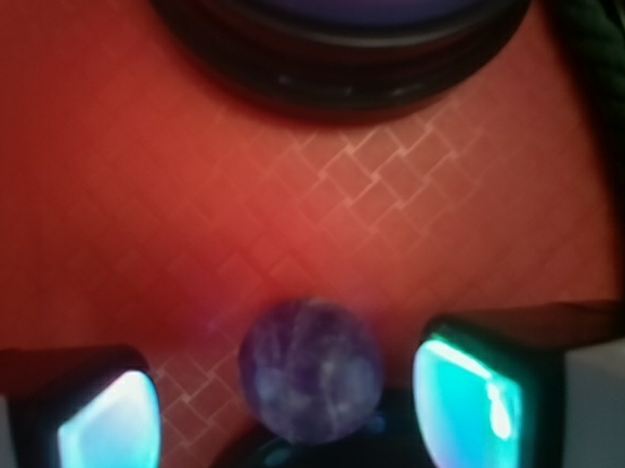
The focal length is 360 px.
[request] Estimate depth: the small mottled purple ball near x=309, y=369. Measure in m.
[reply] 0.057
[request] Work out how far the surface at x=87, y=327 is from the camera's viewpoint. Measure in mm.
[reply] 73
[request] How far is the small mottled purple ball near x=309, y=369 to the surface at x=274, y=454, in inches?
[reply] 1.0
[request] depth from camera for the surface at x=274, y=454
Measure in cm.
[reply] 6.7
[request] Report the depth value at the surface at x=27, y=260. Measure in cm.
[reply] 7.2
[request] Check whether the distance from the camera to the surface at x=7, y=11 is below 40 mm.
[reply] no
